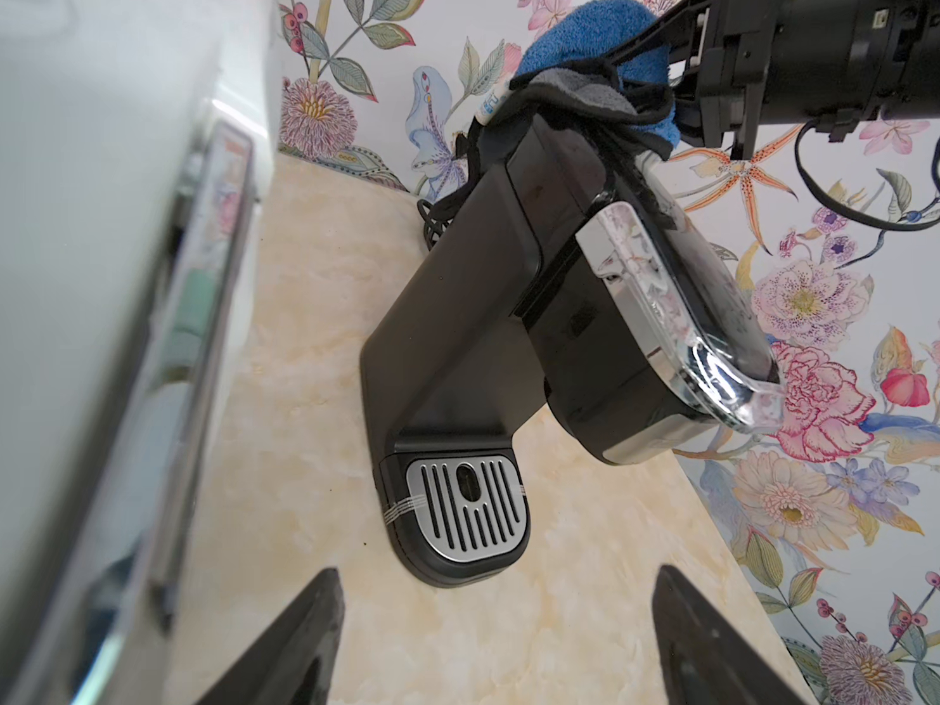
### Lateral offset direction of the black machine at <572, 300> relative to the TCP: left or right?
Looks like right.

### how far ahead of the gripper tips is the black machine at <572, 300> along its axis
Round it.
13 centimeters in the pointing direction.

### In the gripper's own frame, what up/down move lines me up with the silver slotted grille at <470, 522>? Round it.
Move the gripper 15 centimeters down.

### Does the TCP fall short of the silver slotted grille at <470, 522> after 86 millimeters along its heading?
yes

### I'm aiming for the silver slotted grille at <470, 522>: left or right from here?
The answer is left.

